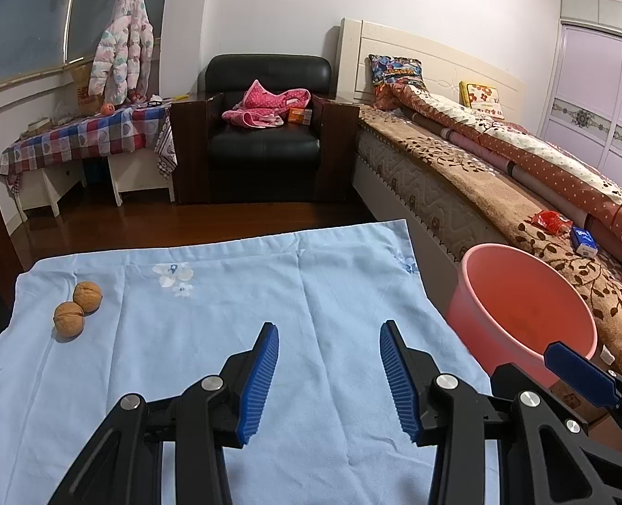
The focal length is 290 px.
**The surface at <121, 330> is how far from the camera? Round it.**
0.23 m.

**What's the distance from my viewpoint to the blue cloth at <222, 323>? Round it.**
0.26 m.

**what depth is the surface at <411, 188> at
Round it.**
0.93 m.

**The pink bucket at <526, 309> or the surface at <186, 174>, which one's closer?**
The pink bucket at <526, 309>.

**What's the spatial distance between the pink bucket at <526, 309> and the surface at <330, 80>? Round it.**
1.79 m.

